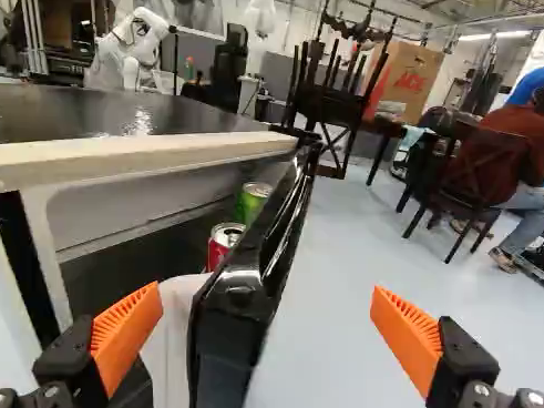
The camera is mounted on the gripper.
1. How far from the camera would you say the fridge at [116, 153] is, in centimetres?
25.0 cm
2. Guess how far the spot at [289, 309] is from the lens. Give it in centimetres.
115.2 cm
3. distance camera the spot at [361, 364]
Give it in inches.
38.4 in
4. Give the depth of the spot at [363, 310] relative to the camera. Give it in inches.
49.4 in
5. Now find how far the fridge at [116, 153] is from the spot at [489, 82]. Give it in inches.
186.6 in
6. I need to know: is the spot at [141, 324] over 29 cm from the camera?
No
